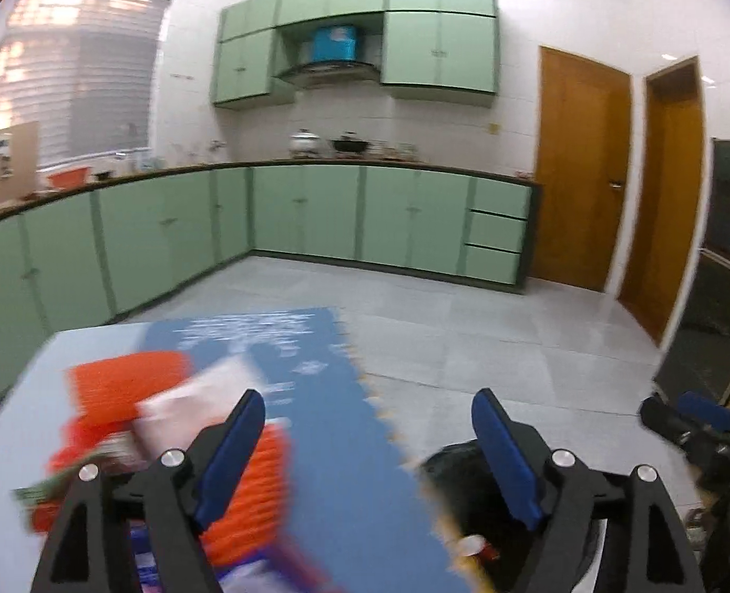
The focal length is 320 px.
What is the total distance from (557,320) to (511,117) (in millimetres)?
1613

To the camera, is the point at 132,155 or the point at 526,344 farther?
the point at 132,155

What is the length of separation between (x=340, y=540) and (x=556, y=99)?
291.7 cm

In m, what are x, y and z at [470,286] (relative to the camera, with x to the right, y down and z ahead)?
(0.730, -0.073, 2.156)

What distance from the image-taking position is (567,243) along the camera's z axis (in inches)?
90.56

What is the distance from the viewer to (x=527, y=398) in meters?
1.09

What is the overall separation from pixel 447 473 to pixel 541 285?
7.381ft

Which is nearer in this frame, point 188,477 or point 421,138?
point 188,477

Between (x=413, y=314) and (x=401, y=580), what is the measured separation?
1.58m

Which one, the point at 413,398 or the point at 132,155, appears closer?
the point at 413,398

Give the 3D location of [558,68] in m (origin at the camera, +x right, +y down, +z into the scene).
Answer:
(1.556, -1.896, 1.777)

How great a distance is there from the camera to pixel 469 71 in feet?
5.60

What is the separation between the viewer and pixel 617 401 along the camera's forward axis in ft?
3.37

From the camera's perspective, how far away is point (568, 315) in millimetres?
1815

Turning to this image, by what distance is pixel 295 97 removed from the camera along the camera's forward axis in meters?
2.50

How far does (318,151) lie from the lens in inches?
96.37

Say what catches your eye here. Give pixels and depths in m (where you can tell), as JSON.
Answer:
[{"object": "blue mat", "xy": [346, 472], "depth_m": 0.249}, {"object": "red cup", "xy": [474, 546]}]

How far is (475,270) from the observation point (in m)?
2.11
